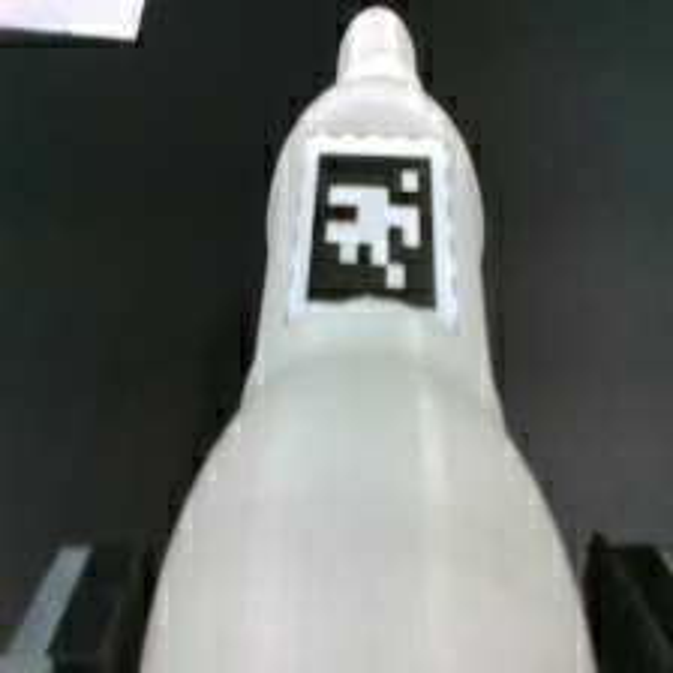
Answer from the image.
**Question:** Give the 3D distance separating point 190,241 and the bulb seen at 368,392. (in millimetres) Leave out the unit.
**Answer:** 83

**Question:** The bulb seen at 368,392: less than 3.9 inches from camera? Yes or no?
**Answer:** yes

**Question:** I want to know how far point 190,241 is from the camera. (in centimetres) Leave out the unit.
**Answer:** 12.9

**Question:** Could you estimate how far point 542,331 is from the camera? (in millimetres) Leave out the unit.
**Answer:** 123

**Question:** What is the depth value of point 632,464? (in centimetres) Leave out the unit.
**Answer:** 11.3

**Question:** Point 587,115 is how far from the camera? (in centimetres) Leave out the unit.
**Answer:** 14.6

